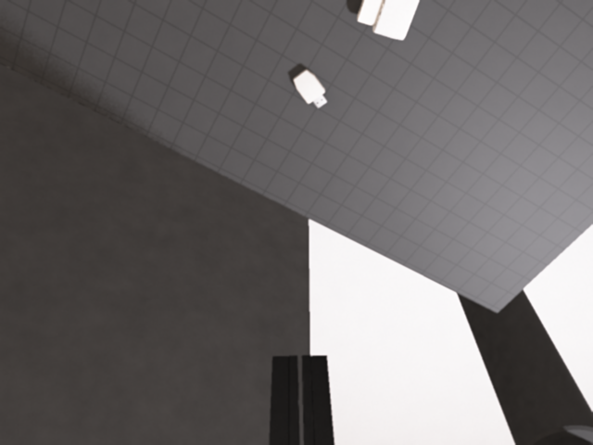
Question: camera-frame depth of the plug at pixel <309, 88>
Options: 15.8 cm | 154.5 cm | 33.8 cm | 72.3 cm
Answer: 33.8 cm

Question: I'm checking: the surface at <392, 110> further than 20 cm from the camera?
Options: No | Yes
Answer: Yes

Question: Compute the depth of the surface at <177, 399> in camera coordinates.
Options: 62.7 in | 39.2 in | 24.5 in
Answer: 24.5 in

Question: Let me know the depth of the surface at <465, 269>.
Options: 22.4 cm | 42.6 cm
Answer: 42.6 cm

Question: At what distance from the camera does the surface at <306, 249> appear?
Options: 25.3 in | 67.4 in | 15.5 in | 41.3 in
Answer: 41.3 in

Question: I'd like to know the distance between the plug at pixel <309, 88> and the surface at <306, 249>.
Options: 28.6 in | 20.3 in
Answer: 28.6 in

